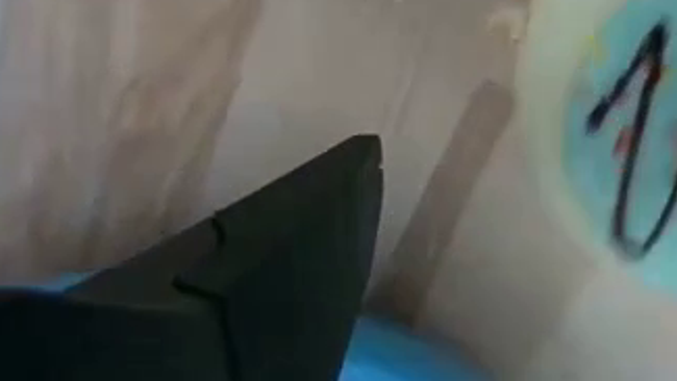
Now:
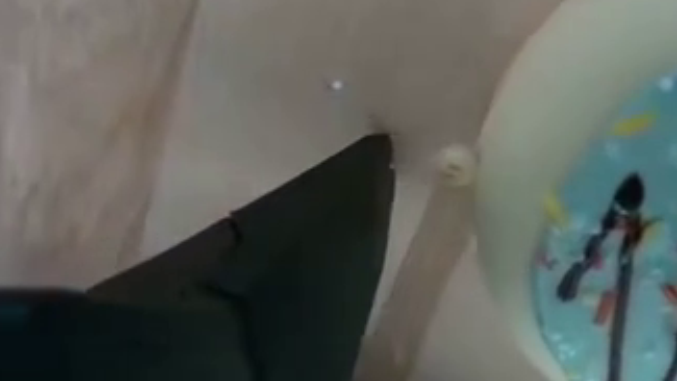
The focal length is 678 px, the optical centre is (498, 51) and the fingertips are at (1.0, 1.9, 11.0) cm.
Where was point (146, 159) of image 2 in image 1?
[233, 58]
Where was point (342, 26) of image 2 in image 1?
out of view
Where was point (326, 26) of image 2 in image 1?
out of view
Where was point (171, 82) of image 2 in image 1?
out of view
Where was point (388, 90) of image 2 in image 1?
out of view
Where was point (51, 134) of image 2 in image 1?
[153, 33]
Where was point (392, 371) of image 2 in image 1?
[424, 266]
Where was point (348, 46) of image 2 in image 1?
out of view
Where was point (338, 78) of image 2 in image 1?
out of view
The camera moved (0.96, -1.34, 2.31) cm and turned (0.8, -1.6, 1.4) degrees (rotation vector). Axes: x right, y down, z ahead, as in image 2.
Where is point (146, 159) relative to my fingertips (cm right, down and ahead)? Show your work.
In image 1: (233, 58)
Lens distortion: small
With the camera's turn undone = (233, 58) rotated by (-0.8, 1.6, -1.4) degrees = (255, 74)
Disparity in x = 255 - 146 = 109 px
Pixels from centre = 255 - 498 = -243 px
Depth = (focal length * move right - pixels from centre * move ahead) / disparity = (678 * 0.96 - (-243) * 2.31) / 109 = (650.88 - (-561.33)) / 109 = 1212.21 / 109 = 11.1 cm
Right of the camera = (x - centre x) * depth / focal length = (146 - 498) * 11.1 / 678 = -5.8 cm
Down from the camera = (y - centre y) * depth / focal length = (159 - 51) * 11.1 / 678 = 1.8 cm
From the fingertips = (right, down, depth) - fingertips = (-5.8, 1.8, 11.1) - (1.0, 1.9, 11.0) = (-6.8, -0.1, 0.1) cm
If I closed now, would that point be between the fingertips? no
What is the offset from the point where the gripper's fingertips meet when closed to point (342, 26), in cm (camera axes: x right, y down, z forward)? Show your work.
In image 1: out of view, so can't triangulate
Depth by eye ~ 10.0 cm
Right of the camera = (x - centre x) * depth / focal length = (342 - 498) * 10.0 / 678 = -2.3 cm
Down from the camera = (y - centre y) * depth / focal length = (26 - 51) * 10.0 / 678 = -0.4 cm
From the fingertips = (right, down, depth) - fingertips = (-2.3, -0.4, 10.0) - (1.0, 1.9, 11.0) = (-3.3, -2.3, -1.0) cm
If I closed now, would that point be between the fingertips? no
